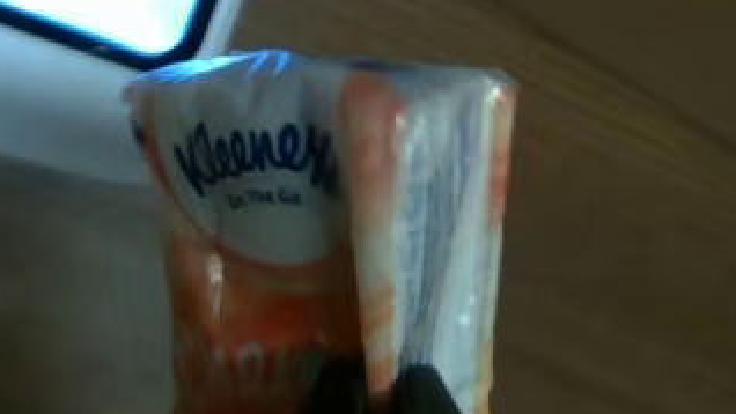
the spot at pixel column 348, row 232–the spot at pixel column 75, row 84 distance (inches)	7
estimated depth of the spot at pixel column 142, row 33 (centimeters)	23
